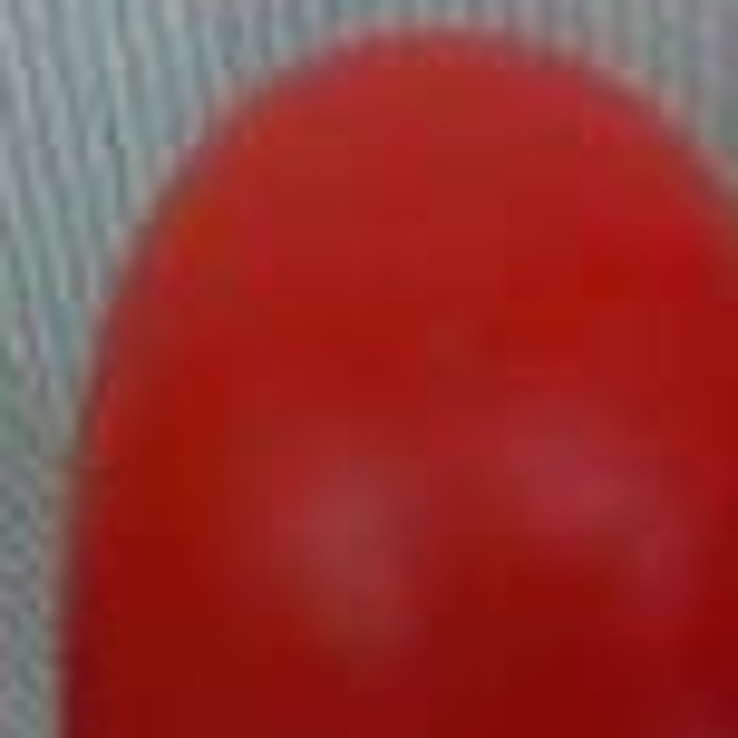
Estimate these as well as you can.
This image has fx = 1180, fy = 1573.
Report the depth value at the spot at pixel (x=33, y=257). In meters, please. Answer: 0.112 meters
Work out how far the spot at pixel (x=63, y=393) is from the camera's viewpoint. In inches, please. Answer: 4.6 inches
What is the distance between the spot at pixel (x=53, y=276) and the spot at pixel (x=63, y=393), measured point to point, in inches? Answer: 0.4 inches
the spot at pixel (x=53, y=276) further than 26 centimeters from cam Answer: no
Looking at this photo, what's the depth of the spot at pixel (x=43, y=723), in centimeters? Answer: 13.1 centimeters
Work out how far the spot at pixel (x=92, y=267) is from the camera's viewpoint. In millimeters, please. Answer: 113 millimeters
